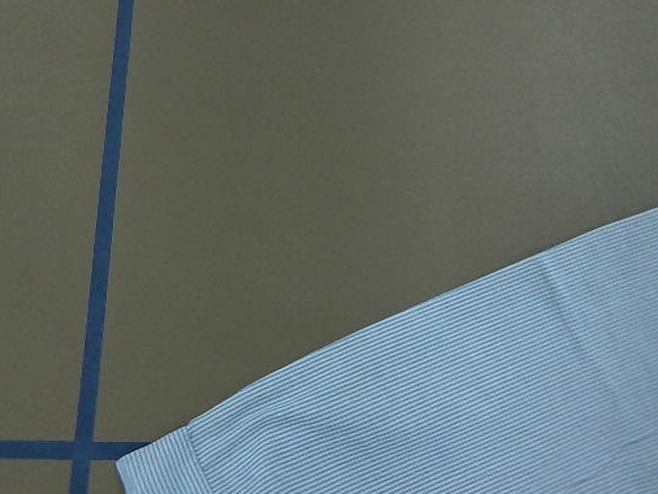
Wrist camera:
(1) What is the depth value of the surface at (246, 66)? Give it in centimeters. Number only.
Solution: 40.4
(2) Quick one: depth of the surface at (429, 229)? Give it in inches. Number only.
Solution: 15.4
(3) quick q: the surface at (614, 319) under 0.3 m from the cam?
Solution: No.
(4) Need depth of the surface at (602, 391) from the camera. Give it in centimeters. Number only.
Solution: 37.8
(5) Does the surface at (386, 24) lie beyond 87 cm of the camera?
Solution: No.
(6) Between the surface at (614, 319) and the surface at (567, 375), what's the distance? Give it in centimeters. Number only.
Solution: 5.0
